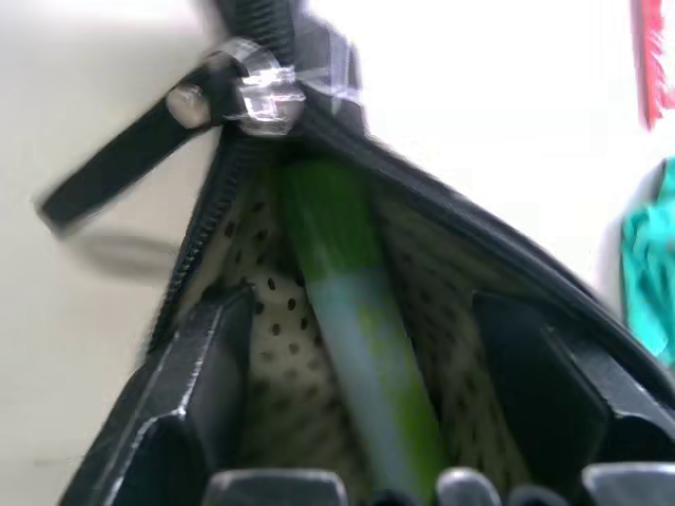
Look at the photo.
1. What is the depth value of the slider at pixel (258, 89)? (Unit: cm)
Around 7.1 cm.
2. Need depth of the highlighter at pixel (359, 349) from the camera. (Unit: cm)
The depth is 11.9 cm.
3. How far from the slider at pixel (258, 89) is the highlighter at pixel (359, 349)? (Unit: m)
About 0.076 m.
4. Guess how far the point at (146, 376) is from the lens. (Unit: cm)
I'd say 6.1 cm.
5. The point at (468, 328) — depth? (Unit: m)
It's roughly 0.099 m from the lens.
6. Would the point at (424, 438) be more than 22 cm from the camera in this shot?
No
